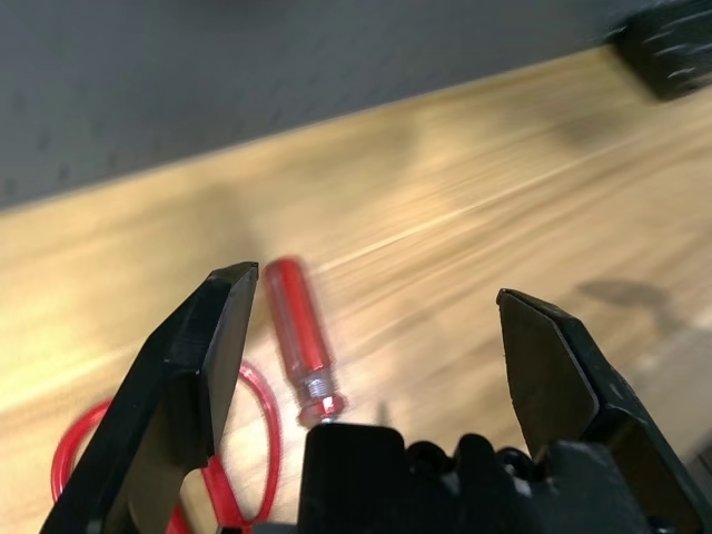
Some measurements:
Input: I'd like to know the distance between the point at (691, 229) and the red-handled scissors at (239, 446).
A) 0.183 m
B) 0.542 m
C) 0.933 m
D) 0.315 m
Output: D) 0.315 m
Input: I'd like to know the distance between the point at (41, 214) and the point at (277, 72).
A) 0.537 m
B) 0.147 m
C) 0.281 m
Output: B) 0.147 m
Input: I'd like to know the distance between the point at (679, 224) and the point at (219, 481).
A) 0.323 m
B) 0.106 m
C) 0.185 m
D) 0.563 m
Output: A) 0.323 m
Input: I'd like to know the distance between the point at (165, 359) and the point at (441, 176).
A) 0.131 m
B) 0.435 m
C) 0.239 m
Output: C) 0.239 m
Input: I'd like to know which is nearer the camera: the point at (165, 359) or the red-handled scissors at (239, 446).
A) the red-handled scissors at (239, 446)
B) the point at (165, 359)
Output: B) the point at (165, 359)
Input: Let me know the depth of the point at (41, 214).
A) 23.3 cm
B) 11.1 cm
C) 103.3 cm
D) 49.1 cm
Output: A) 23.3 cm
